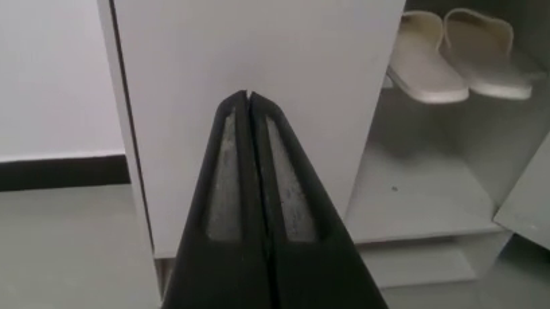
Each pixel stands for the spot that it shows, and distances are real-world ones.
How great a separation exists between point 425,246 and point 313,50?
1.593 ft

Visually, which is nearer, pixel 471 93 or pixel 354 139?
pixel 354 139

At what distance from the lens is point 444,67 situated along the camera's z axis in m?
0.505

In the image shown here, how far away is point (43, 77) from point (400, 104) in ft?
1.949

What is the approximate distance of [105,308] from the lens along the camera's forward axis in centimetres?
63.3

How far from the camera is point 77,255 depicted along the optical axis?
683mm

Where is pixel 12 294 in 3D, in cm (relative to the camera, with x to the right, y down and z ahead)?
(-39.4, 21.3, 62.8)

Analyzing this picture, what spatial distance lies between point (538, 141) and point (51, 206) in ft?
2.389

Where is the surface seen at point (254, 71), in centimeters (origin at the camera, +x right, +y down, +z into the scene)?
(-1.8, -7.1, 37.5)

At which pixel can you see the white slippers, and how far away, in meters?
(463,54), 0.523 meters

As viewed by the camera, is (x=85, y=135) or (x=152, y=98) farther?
(x=85, y=135)

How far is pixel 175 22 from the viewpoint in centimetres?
32.6

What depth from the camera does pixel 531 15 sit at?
0.560m

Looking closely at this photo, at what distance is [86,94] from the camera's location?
0.661m

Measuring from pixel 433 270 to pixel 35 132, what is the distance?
26.47 inches

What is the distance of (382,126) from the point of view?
76.1cm

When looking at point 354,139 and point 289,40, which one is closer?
point 289,40

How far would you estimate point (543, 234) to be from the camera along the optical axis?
597 mm
